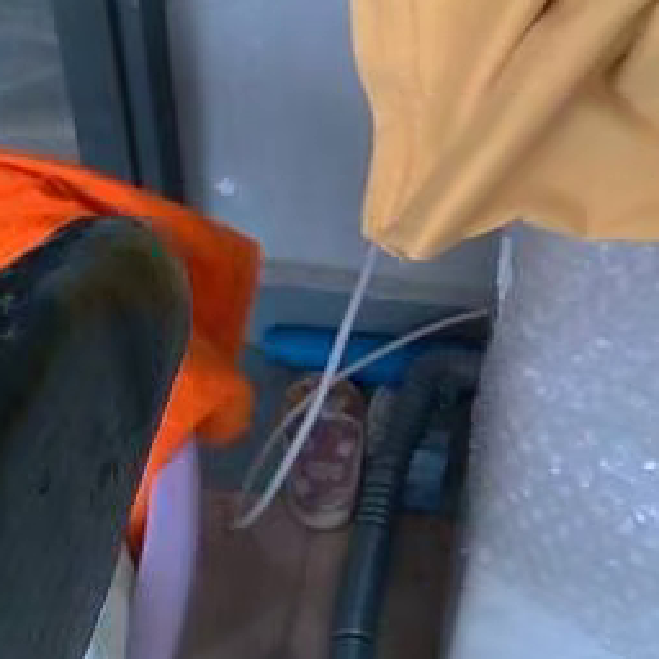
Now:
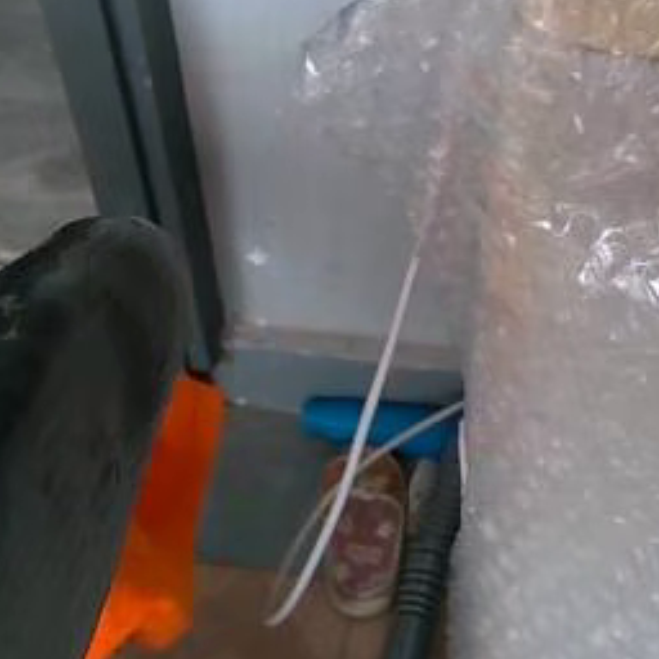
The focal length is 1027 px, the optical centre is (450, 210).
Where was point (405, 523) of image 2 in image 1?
[364, 443]
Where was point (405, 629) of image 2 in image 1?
[366, 538]
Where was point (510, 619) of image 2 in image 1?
[537, 411]
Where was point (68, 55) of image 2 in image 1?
out of view
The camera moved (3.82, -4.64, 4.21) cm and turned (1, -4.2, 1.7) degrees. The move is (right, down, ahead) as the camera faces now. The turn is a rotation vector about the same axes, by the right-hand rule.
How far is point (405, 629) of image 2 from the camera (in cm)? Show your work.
In image 1: (366, 538)
Lens distortion: small
Without the rotation = (366, 538) rotated by (-1, 4.2, -1.7) degrees = (451, 558)
Disparity in y = 558 - 629 = -71 px
Pixels from centre = 558 - 210 = 348 px
Depth = (focal length * move down - pixels from centre * move ahead) / disparity = (1027 * (-4.64) - 348 * 4.21) / (-71) = (-4765.28 - 1465.08) / (-71) = -6230.36 / (-71) = 87.8 cm
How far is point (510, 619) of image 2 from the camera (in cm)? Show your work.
In image 1: (537, 411)
Lens distortion: small
Without the rotation = (537, 411) rotated by (-1, 4.2, -1.7) degrees = (620, 428)
Disparity in y = 428 - 619 = -191 px
Pixels from centre = 428 - 210 = 218 px
Depth = (focal length * move down - pixels from centre * move ahead) / disparity = (1027 * (-4.64) - 218 * 4.21) / (-191) = (-4765.28 - 917.78) / (-191) = -5683.06 / (-191) = 29.8 cm
